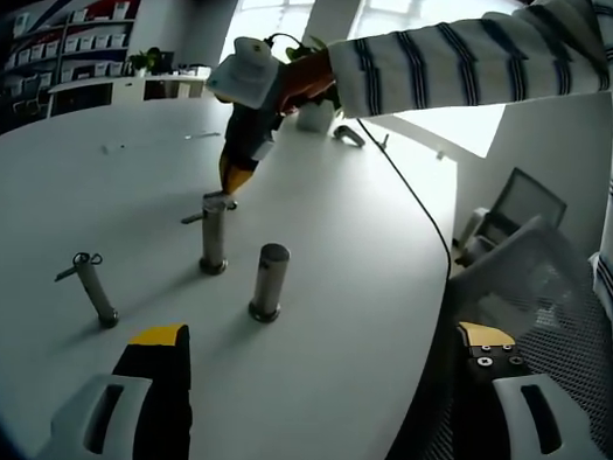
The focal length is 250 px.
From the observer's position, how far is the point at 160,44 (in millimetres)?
3325

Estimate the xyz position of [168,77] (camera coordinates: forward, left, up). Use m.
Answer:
(2.277, 1.725, 1.841)

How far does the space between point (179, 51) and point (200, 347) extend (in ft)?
19.548

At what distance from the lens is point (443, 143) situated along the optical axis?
1980 mm

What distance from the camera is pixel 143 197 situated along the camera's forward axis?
0.886ft

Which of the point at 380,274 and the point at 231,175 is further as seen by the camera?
the point at 231,175

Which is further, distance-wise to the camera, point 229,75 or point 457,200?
point 457,200

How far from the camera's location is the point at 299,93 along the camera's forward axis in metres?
0.263

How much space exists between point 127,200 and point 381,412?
1.151 feet

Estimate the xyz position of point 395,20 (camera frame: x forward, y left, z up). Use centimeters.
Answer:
(175.8, -89.4, 216.7)

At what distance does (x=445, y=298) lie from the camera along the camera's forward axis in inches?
11.21

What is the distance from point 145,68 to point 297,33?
79.38 inches

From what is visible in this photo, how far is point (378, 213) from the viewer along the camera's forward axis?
41.3 cm

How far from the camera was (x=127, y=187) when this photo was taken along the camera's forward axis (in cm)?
27.8

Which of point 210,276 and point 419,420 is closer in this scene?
point 419,420

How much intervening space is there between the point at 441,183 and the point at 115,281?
0.905m

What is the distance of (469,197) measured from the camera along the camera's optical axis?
6.473ft

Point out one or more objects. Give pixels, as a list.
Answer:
- striped sleeve (487, 51)
